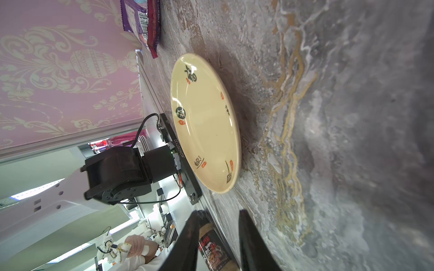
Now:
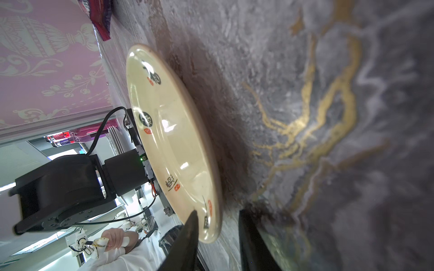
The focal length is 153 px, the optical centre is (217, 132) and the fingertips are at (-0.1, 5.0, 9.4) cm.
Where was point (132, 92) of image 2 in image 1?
[173, 90]
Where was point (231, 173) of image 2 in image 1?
[246, 131]
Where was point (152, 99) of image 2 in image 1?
[187, 95]
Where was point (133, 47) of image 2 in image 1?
[182, 56]
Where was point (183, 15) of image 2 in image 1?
[215, 33]
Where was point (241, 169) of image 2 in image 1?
[252, 124]
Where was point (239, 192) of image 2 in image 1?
[252, 143]
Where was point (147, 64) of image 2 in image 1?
[190, 66]
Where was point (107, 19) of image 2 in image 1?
[156, 44]
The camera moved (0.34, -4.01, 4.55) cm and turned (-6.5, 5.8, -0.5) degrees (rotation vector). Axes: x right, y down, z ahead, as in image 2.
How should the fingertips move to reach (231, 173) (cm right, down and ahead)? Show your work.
In image 1: (246, 131)
Lens distortion: small
With the camera's turn undone = (246, 131) rotated by (6.5, -5.8, 0.5) degrees = (230, 114)
Disparity in y = 114 - 173 = -59 px
Pixels from centre = 114 - 132 = -18 px
Depth = (focal length * move down - pixels from centre * move ahead) / disparity = (153 * (-4.01) - (-18) * 4.55) / (-59) = (-613.53 - (-81.9)) / (-59) = -531.63 / (-59) = 9.0 cm
Right of the camera = (x - centre x) * depth / focal length = (231 - 217) * 9.0 / 153 = 0.8 cm
Down from the camera = (y - centre y) * depth / focal length = (173 - 132) * 9.0 / 153 = 2.4 cm
From the fingertips = (right, down, depth) - fingertips = (0.8, 2.4, 9.0) - (-0.1, 5.0, 9.4) = (0.9, -2.6, -0.4) cm
Between the fingers? no
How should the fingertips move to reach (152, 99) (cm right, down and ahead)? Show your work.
In image 1: (187, 95)
Lens distortion: small
With the camera's turn undone = (187, 95) rotated by (6.5, -5.8, 0.5) degrees = (170, 74)
Disparity in y = 74 - 99 = -25 px
Pixels from centre = 74 - 132 = -58 px
Depth = (focal length * move down - pixels from centre * move ahead) / disparity = (153 * (-4.01) - (-58) * 4.55) / (-25) = (-613.53 - (-263.9)) / (-25) = -349.63 / (-25) = 14.0 cm
Right of the camera ≈ -6.0 cm
Down from the camera ≈ -2.8 cm
From the fingertips = (right, down, depth) - fingertips = (-6.0, -2.8, 14.0) - (-0.1, 5.0, 9.4) = (-5.9, -7.8, 4.6) cm
Between the fingers? no
